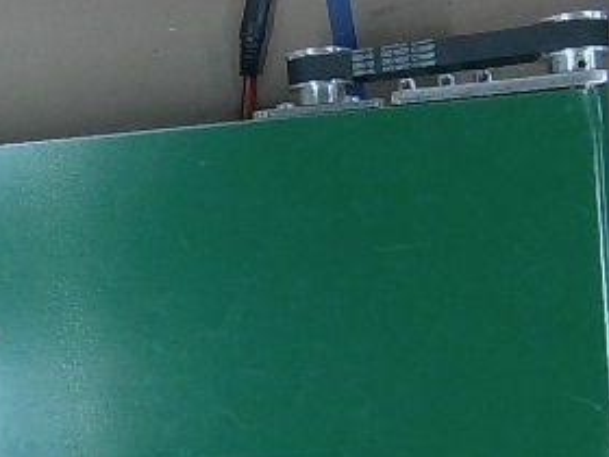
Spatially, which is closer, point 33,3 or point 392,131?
point 392,131

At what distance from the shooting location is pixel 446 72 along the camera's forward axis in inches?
15.64

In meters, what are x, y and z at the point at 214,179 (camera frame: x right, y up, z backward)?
(-0.034, 0.018, -0.383)

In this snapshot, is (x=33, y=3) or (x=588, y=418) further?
(x=33, y=3)

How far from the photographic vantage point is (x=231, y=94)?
45.0 cm

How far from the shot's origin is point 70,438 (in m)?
0.389

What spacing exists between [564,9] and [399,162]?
12.3cm

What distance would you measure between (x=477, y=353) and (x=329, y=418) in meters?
0.062

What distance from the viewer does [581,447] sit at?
0.377 m

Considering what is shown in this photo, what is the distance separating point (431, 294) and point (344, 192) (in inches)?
2.00

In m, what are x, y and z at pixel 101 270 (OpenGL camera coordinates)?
(-0.078, -0.016, -0.387)

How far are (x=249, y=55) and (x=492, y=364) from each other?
0.170 m

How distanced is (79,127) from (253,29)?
0.293ft

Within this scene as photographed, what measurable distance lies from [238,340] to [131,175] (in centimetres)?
7.5

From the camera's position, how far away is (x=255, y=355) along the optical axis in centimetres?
38.4

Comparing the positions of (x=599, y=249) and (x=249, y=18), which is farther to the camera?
(x=249, y=18)

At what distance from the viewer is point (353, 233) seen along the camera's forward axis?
38.1 centimetres

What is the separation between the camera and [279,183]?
1.254ft

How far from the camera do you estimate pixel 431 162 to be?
379mm

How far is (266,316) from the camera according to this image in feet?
1.259

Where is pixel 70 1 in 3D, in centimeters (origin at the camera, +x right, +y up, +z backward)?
(-10.4, 10.0, -45.4)
